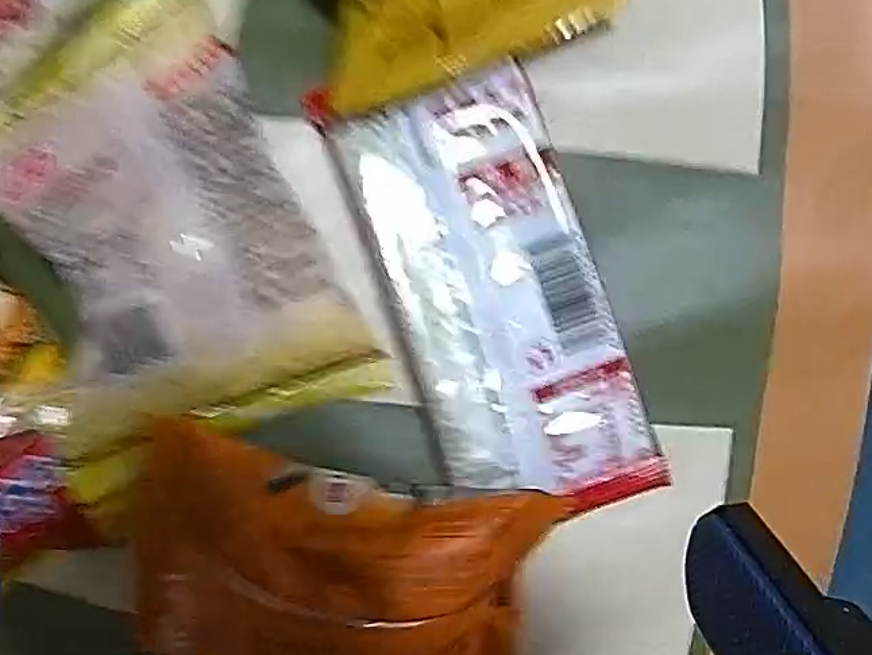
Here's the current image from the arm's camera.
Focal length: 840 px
Prompt: To have a horizontal scan of the image reach the orange packet near (334, 582) before the silver-and-red wrapper, should it begin at the right or left edge?
Response: Left.

Prompt: Seen from the camera, does reaching the orange packet near (334, 582) from its left put the hand between the silver-and-red wrapper and the orange packet near (334, 582)?
Response: No.

